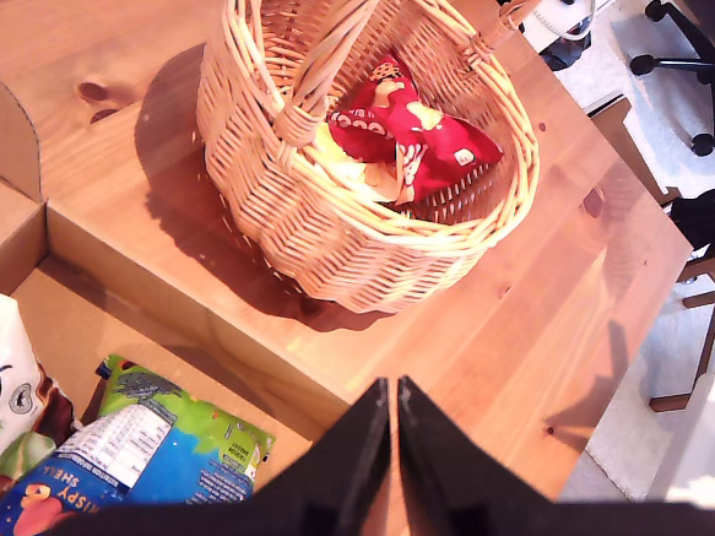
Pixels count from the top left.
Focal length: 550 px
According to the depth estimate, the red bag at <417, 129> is 35.8 centimeters from the camera.
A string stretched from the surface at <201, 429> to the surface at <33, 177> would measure 14.1 centimeters.
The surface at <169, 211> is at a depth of 35.7 centimeters.
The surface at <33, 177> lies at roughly 25.1 centimeters from the camera.
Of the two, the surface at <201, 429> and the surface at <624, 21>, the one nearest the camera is the surface at <201, 429>.
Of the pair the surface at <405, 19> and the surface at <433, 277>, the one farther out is the surface at <405, 19>.
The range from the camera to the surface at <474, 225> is 30.0 centimeters.
